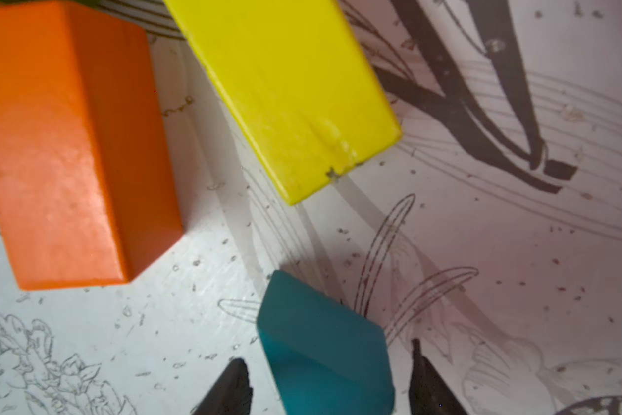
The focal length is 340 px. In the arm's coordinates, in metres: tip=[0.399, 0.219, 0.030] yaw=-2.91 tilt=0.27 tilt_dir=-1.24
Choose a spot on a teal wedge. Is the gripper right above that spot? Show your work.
Teal wedge: pixel (324, 390)
Where the gripper would land: (328, 379)
Gap right in the picture ≈ -0.001 m
Gap up in the picture ≈ 0.004 m
Picture right, in the arm's axes = (cos(yaw), sin(yaw)) = (cos(-2.91), sin(-2.91)) = (-0.973, -0.230)
Picture up, in the arm's axes = (-sin(yaw), cos(yaw)) = (0.230, -0.973)
Move = gap right × picture right + gap up × picture up = -0.001 × (-0.973, -0.230) + 0.004 × (0.230, -0.973) = (0.002, -0.004) m
Target = tip + move = (0.399, 0.219) + (0.002, -0.004) = (0.401, 0.215) m
Distance to move = √(0.002² + (-0.004)²) = 0.004 m
Lined up (within 0.02 m)? 0.004 < 0.02, so yes
